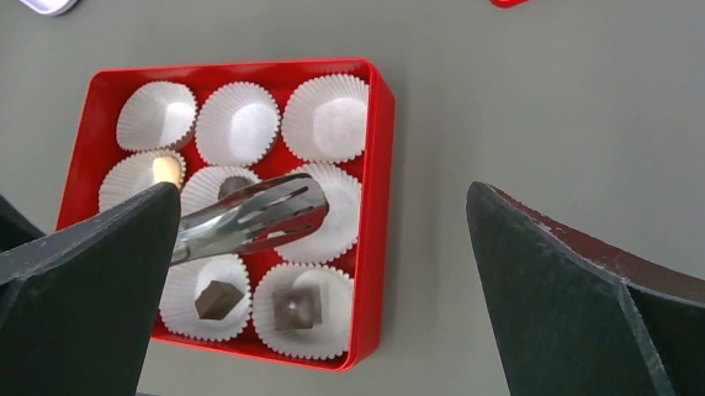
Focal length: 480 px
> Find the true width of the chocolate near <220, 297>. In metres, please. Roughly is fine.
0.03 m
> Checking: how far is the chocolate near <220, 297> from my camera right now, in metres? Roughly is fine.
0.35 m
